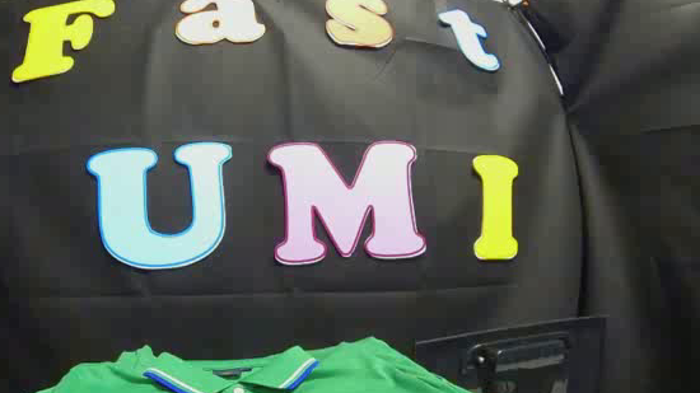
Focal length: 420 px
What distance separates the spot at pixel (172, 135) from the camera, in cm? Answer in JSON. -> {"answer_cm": 89.3}
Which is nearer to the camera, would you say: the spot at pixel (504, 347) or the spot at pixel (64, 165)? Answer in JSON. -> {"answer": "spot at pixel (504, 347)"}
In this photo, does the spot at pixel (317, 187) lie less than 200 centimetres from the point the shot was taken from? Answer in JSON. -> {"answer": true}
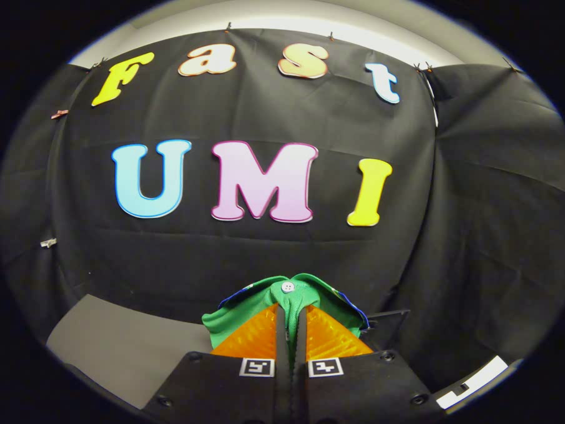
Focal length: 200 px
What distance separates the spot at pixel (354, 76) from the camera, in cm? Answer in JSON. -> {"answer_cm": 62.8}
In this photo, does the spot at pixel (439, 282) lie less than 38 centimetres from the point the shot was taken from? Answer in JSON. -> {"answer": false}
